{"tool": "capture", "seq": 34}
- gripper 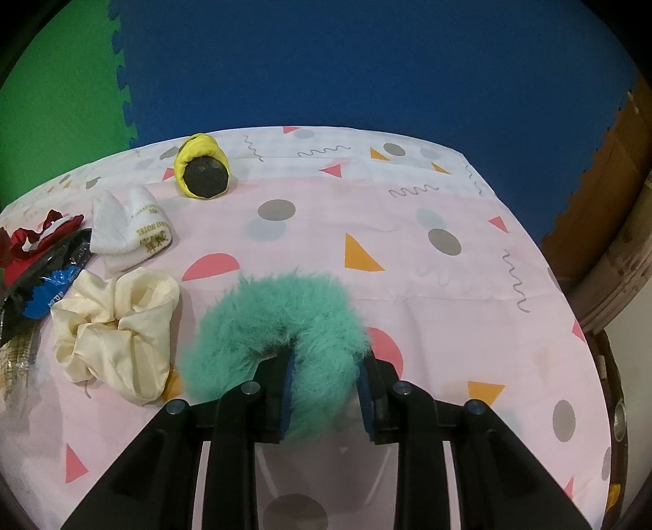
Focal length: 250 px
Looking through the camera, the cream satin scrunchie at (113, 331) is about 9cm away.
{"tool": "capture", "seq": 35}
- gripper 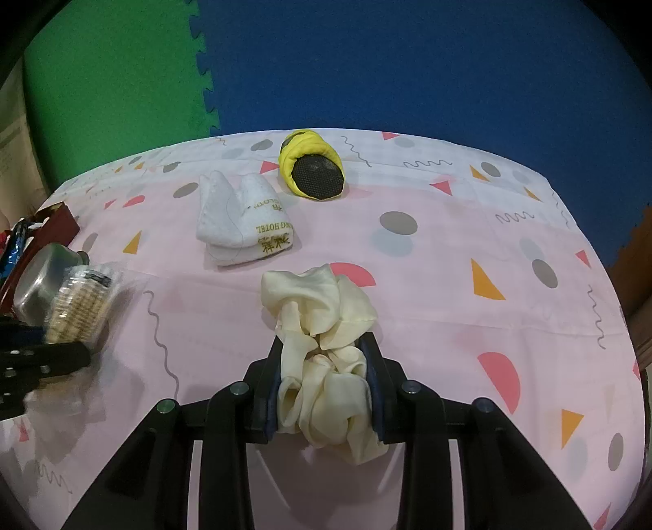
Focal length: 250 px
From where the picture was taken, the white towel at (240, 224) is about 15cm away.
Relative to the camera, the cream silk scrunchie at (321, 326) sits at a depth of 10cm.
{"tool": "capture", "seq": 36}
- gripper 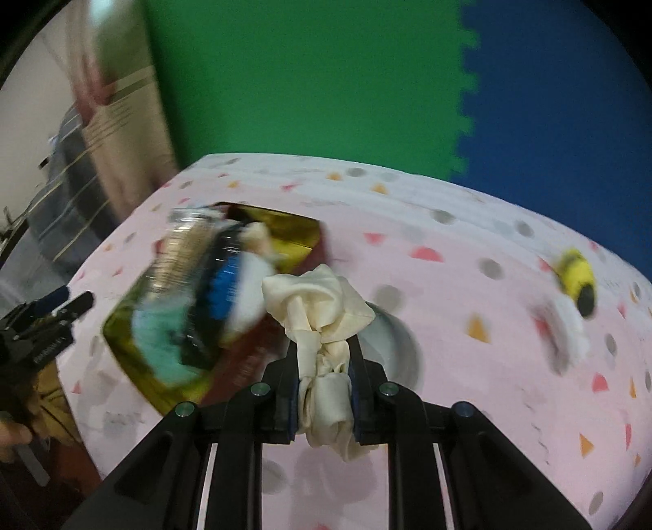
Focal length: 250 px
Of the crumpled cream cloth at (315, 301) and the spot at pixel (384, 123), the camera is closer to the crumpled cream cloth at (315, 301).
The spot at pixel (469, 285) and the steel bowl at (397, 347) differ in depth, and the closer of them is the steel bowl at (397, 347).
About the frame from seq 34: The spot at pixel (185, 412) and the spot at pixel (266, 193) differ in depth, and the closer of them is the spot at pixel (185, 412).
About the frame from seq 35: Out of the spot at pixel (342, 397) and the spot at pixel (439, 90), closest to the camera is the spot at pixel (342, 397).
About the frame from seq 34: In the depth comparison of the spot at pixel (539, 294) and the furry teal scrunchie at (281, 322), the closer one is the furry teal scrunchie at (281, 322).
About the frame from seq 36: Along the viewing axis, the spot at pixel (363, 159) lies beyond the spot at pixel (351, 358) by 33cm.
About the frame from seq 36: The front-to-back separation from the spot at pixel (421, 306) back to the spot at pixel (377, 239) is 6cm.
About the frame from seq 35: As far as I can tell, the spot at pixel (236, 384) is 8cm from the camera.
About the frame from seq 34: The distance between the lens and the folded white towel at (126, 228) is 14cm.
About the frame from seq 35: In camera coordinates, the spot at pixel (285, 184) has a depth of 23cm.
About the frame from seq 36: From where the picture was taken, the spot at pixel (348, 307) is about 11cm away.
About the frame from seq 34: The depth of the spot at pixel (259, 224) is 18cm.
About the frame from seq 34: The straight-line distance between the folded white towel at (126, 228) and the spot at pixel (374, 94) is 35cm.
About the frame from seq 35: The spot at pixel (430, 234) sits 18cm from the camera.
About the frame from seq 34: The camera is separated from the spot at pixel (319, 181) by 23cm.
